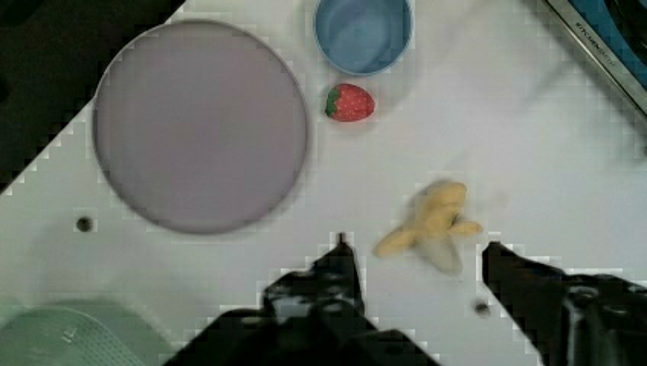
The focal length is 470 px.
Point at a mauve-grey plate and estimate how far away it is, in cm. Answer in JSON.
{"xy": [200, 127], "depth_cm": 56.9}
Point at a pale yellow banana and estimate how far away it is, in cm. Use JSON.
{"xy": [435, 221], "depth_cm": 57.6}
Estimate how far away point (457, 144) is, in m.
0.580
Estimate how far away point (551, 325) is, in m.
0.131
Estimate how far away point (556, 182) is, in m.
0.582
